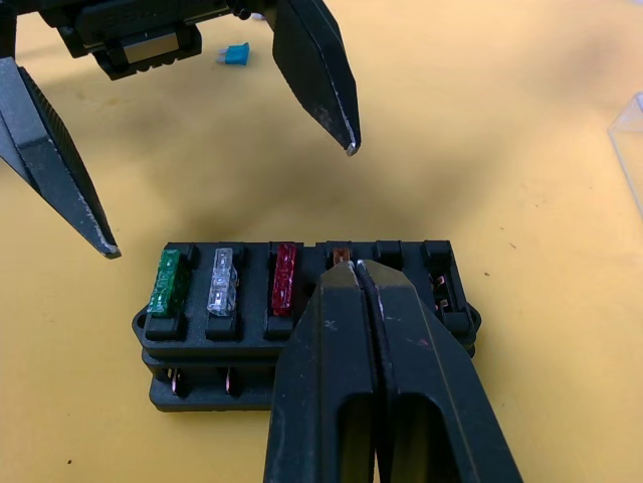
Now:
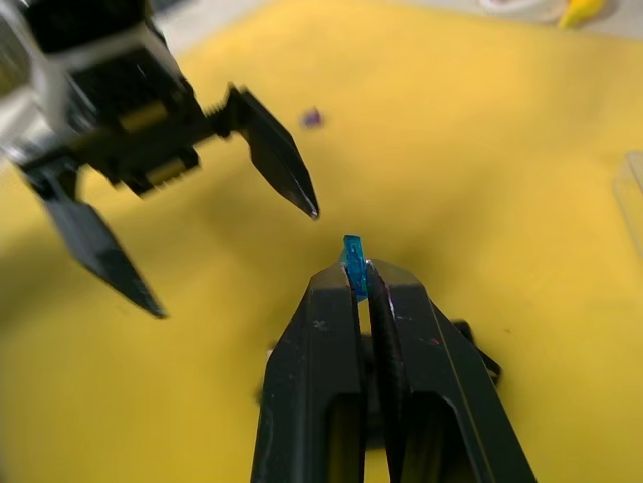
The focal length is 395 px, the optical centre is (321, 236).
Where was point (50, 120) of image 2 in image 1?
out of view
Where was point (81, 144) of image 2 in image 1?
out of view
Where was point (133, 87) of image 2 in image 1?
out of view
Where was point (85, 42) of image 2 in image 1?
out of view
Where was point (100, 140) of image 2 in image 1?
out of view
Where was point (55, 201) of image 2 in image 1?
out of view
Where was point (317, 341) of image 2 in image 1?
on the gripper
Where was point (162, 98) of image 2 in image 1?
out of view
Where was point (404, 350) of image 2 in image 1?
on the gripper
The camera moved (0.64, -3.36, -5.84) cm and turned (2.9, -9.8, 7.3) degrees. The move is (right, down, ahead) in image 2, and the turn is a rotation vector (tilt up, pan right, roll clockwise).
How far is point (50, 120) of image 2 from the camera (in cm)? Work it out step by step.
Match in image 1: out of view, so can't triangulate
Depth by eye ≈ 15.8 cm
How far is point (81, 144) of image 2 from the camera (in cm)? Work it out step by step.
Match in image 1: out of view, so can't triangulate
Depth by eye ≈ 15.6 cm
